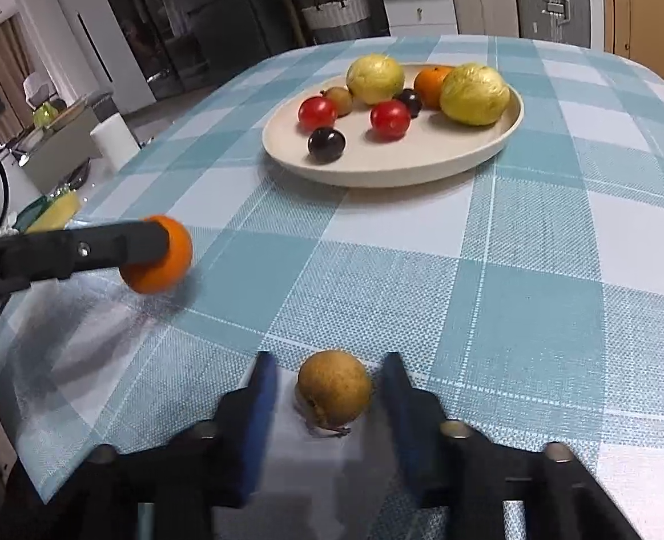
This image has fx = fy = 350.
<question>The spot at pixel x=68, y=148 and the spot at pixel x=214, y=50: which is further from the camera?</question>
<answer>spot at pixel x=214, y=50</answer>
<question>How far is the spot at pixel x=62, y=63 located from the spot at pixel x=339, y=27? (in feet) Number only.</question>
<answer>9.1</answer>
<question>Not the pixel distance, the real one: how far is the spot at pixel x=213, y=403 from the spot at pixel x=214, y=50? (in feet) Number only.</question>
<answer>8.1</answer>
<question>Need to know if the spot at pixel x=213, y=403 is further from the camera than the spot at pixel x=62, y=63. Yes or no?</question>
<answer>No</answer>
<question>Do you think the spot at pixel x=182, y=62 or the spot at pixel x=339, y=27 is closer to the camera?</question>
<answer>spot at pixel x=339, y=27</answer>
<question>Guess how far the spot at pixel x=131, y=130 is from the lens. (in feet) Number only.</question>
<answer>8.1</answer>
